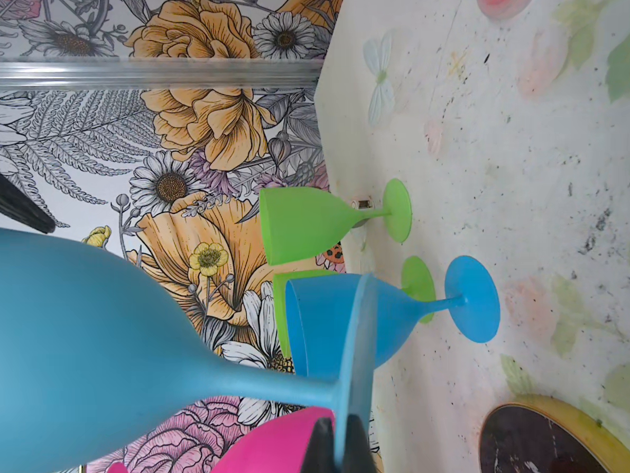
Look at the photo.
[INFO] depth of the spot at pixel (240, 220): 69.0 cm.
[INFO] the spot at pixel (121, 164) distance from viewpoint: 67.6 cm.
[INFO] depth of the spot at pixel (16, 209): 16.2 cm.
[INFO] the spot at pixel (211, 102) z-depth: 73.9 cm.
[INFO] spatial distance the spot at pixel (121, 164) to the spot at pixel (211, 102): 20.3 cm.
